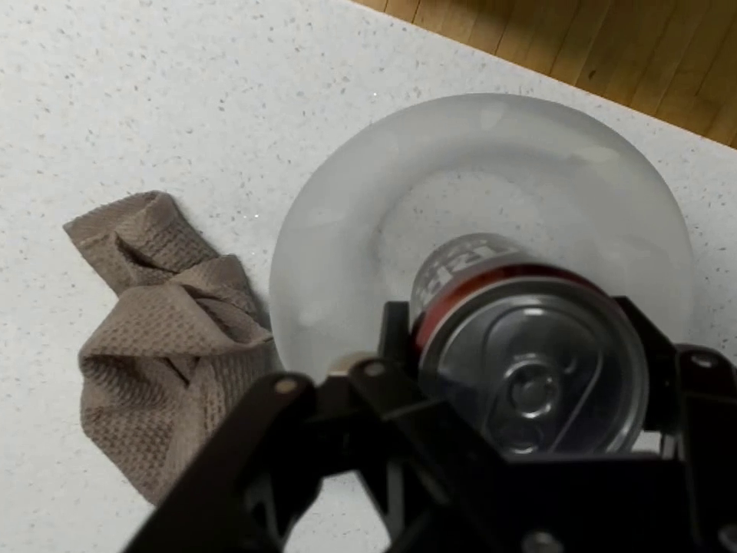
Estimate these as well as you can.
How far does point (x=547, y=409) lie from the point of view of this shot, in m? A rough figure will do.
Roughly 0.14 m from the viewpoint.
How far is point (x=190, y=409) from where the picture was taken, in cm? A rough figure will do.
Estimated at 32 cm.
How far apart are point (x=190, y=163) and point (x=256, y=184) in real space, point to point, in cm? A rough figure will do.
Looks like 4 cm.
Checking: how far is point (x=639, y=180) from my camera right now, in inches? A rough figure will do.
The depth is 10 in.
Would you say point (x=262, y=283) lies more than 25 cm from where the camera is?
Yes.
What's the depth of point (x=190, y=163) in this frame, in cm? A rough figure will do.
Looks like 35 cm.
